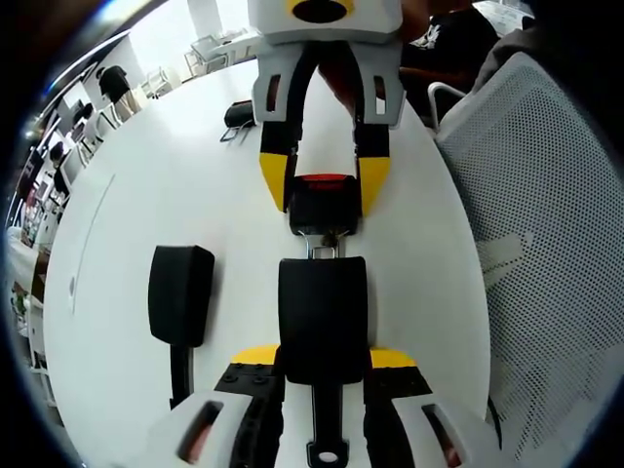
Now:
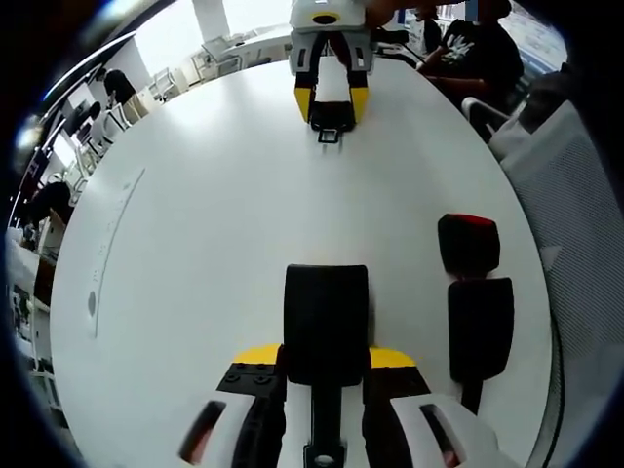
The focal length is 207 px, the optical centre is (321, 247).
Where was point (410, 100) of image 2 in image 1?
hidden
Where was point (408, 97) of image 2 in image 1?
hidden
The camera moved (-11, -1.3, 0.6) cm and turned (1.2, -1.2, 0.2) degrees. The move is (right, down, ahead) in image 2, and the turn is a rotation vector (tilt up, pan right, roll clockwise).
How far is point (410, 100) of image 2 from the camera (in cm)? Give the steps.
In image 1: hidden, so can't triangulate
Depth ≈ 25.1 cm
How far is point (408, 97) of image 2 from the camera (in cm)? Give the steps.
In image 1: hidden, so can't triangulate
Depth ≈ 25.6 cm
